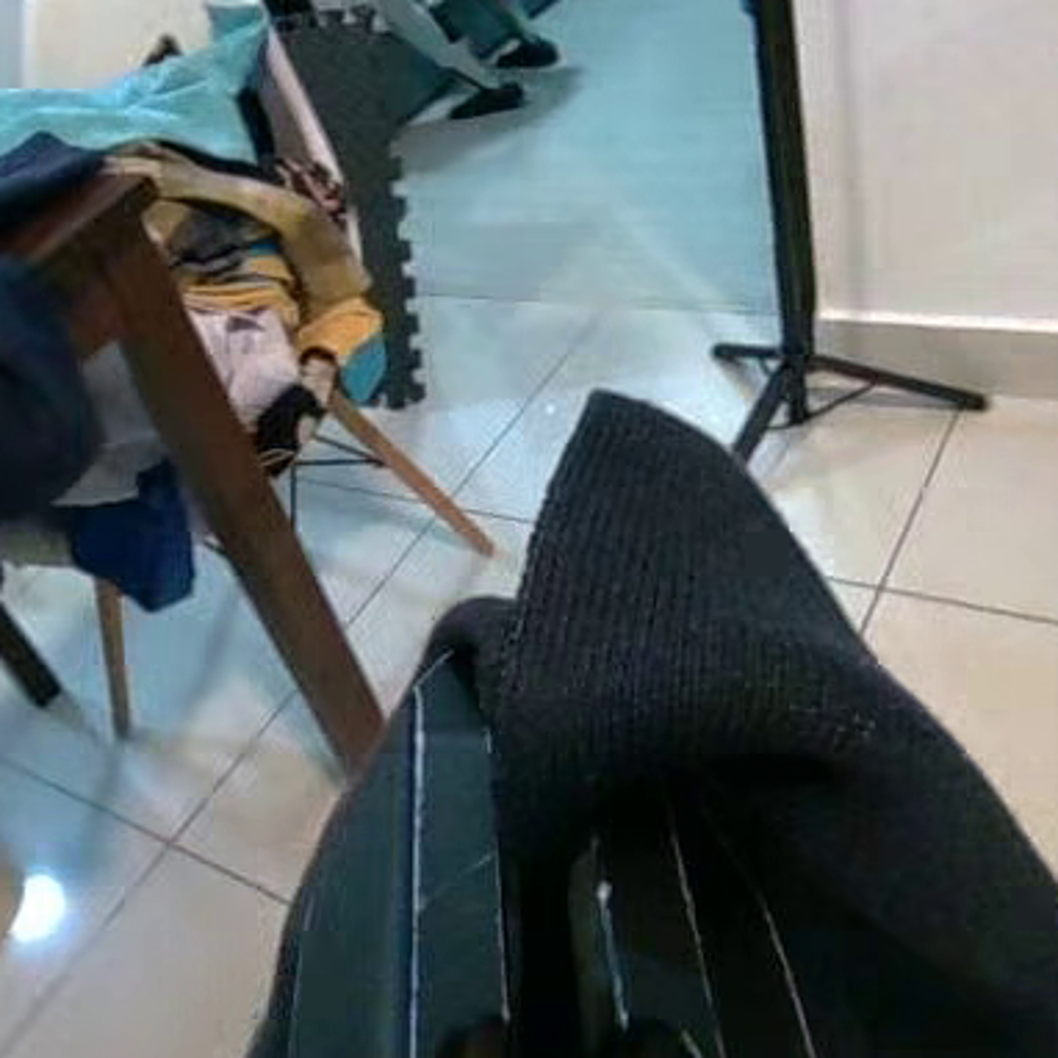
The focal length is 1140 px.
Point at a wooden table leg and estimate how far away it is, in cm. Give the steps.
Position in the image: (173, 372)
Opposite edges: (209, 522), (272, 491)
Apparent size = sqrt((272 - 209)^2 + (522 - 491)^2) = 70 px
Real size ≈ 4.8 cm
Distance from the camera = focal length * real size / apparent size = 1140 * 4.8 / 70 = 78.2 cm
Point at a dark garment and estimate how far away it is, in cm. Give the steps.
Position in the image: (131, 544)
Opposite edges: (118, 503), (165, 607)
Apparent size = sqrt((165 - 118)^2 + (607 - 503)^2) = 114 px
Real size ≈ 9.4 cm
Distance from the camera = focal length * real size / apparent size = 1140 * 9.4 / 114 = 94.0 cm
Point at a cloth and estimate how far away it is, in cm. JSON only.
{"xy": [178, 101], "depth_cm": 95.2}
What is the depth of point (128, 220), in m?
0.666
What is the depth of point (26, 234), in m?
0.633
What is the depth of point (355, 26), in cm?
138.2
